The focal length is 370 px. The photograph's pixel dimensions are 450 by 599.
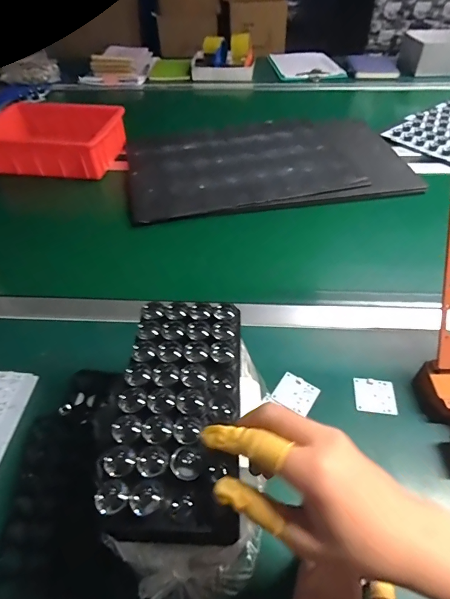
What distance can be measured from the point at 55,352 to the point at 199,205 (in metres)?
0.386

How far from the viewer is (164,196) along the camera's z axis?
0.739m

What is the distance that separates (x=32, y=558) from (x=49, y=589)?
0.035 m

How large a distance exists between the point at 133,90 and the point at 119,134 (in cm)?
43.8

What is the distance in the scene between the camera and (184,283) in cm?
80.2

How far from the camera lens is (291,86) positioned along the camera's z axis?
4.043 feet

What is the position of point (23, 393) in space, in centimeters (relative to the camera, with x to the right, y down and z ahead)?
(-25.1, 11.8, 45.9)

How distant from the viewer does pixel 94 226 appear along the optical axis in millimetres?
851

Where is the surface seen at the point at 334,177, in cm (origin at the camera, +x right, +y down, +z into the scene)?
(22.8, -25.5, 76.4)

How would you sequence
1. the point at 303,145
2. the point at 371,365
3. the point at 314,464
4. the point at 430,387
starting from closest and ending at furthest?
1. the point at 314,464
2. the point at 430,387
3. the point at 371,365
4. the point at 303,145

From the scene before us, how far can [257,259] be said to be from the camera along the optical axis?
0.737 meters

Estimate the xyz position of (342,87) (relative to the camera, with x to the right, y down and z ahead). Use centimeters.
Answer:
(38.5, -69.9, 120.7)

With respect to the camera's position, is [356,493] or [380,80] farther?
[380,80]

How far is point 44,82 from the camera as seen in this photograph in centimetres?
117.1

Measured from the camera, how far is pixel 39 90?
3.797 feet

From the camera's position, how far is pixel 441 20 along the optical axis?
6.606ft

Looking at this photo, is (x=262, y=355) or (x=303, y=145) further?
(x=303, y=145)

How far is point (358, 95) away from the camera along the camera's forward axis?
1.208 m

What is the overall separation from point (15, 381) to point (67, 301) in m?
0.149

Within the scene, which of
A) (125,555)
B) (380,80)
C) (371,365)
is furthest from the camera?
(380,80)

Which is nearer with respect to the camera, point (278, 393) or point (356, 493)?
point (356, 493)

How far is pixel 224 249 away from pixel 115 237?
260 mm

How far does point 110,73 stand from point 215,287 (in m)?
0.900
